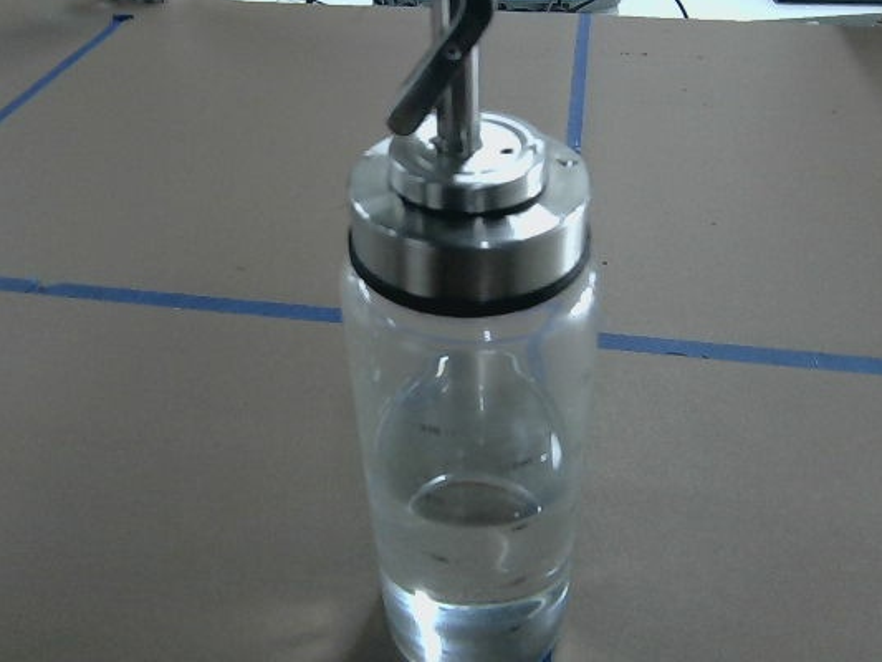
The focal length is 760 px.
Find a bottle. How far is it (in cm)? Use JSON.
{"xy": [472, 412], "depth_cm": 16.0}
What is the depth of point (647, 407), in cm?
32.4
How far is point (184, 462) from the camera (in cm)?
30.5
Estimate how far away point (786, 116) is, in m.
0.522
